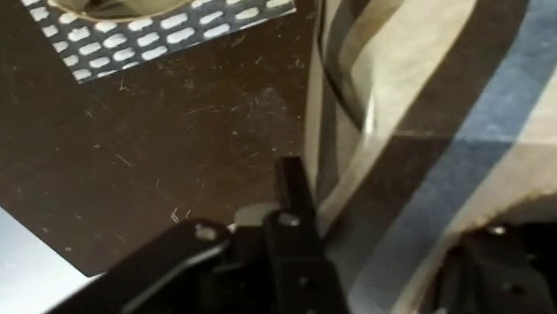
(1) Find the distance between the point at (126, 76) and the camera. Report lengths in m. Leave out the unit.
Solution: 0.487
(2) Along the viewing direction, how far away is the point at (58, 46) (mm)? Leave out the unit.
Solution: 255
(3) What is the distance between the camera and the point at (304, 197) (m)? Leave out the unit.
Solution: 0.144
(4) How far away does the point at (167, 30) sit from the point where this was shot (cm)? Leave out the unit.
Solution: 25.3
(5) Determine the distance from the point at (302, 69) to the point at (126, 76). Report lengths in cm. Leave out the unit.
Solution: 15.2
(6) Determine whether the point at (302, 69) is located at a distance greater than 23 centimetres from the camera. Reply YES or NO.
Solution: YES
